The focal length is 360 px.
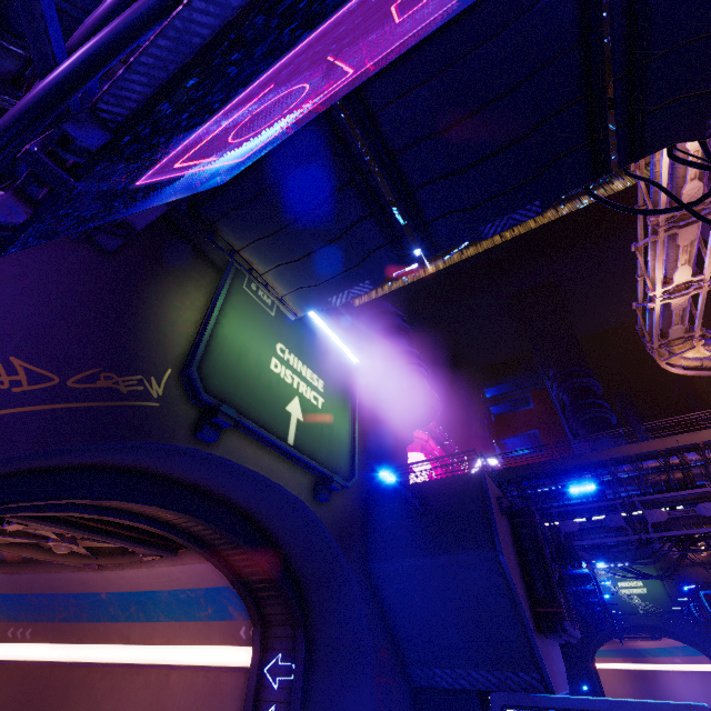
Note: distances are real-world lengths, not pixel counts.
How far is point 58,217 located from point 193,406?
21.4 feet

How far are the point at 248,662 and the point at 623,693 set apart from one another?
8445cm

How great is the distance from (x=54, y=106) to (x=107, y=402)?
22.2ft

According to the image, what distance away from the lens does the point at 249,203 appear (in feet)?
26.0

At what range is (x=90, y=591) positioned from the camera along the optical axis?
56.7 ft

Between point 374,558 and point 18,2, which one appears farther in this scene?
point 374,558

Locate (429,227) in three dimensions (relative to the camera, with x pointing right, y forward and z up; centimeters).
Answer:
(173, 834, 301)

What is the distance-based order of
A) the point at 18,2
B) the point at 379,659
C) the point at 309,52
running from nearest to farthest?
the point at 18,2
the point at 309,52
the point at 379,659

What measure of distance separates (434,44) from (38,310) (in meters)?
8.50

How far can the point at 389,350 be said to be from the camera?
1895cm

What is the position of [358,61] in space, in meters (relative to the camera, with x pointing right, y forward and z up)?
(0.03, 4.29, 3.54)

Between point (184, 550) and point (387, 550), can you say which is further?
point (184, 550)

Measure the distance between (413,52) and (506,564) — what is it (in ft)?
44.2

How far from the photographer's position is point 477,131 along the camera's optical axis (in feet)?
22.4

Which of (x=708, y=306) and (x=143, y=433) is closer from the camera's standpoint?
(x=143, y=433)

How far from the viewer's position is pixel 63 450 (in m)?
6.47

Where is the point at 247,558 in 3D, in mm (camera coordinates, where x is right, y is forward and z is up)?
(-4056, 13312, -7592)

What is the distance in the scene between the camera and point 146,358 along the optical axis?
8.36 meters

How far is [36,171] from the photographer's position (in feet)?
8.71

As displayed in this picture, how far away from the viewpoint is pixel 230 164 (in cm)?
557

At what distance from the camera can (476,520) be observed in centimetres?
1235

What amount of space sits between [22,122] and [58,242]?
7.22 m

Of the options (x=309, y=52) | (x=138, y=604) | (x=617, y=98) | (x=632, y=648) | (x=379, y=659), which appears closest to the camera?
(x=309, y=52)
